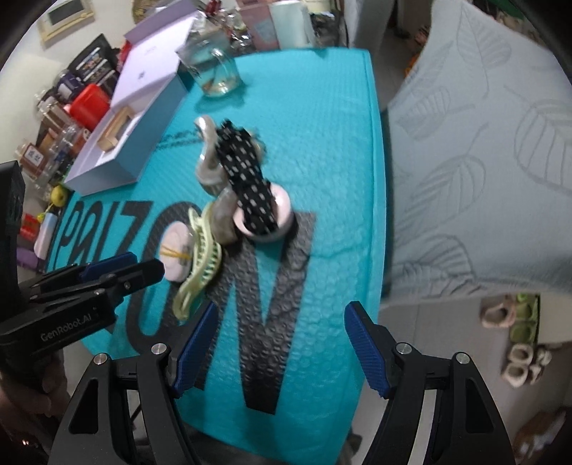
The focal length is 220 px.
The spot at pixel column 325, row 269 — depth?
A: 8.4 cm B: 2.1 cm C: 4.2 cm D: 16.8 cm
Answer: D
Which is further into the scene, the spot at pixel column 329, row 162 or the spot at pixel column 350, row 295?
A: the spot at pixel column 350, row 295 B: the spot at pixel column 329, row 162
Answer: B
Which is the closer of the two, the spot at pixel column 281, row 407 or the spot at pixel column 260, row 266?
A: the spot at pixel column 260, row 266 B: the spot at pixel column 281, row 407
Answer: B
Camera-to-spot at pixel column 445, row 140 range?
A: 17.8 cm B: 35.3 cm
Answer: A
Measure the straight-line distance from the spot at pixel column 329, row 162 to the spot at pixel column 445, row 140.
A: 7.8 cm B: 14.7 cm C: 27.5 cm
Answer: B
Give the depth of the spot at pixel column 337, row 304 relative to the camera.
A: 47.3 cm B: 15.6 cm C: 22.6 cm D: 32.7 cm
Answer: B
Estimate the distance that separates the spot at pixel column 281, row 407 and the spot at pixel column 325, row 269.
A: 11.4 cm B: 5.3 cm C: 24.4 cm
Answer: A
What's the spatial distance between the spot at pixel column 337, row 304 and the spot at pixel column 260, row 266?
A: 13.3 cm B: 3.6 cm C: 7.0 cm D: 1.9 cm
Answer: C
